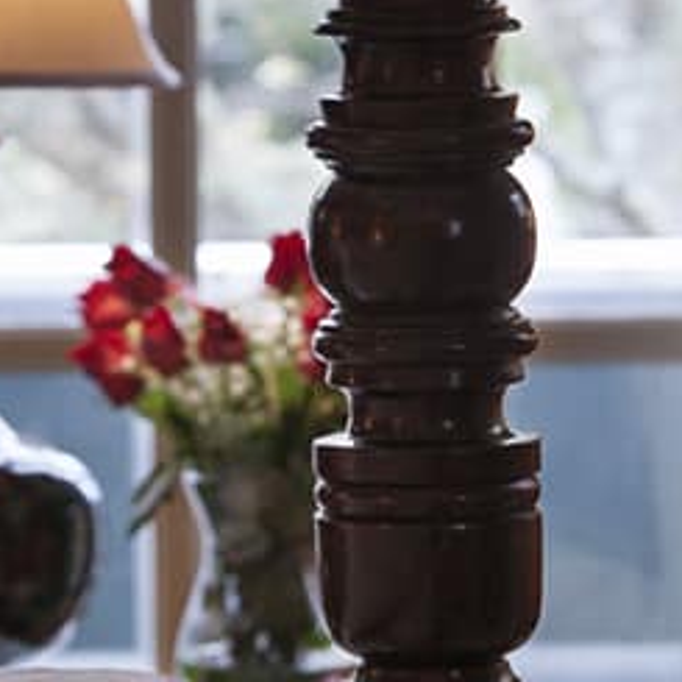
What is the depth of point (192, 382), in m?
3.455
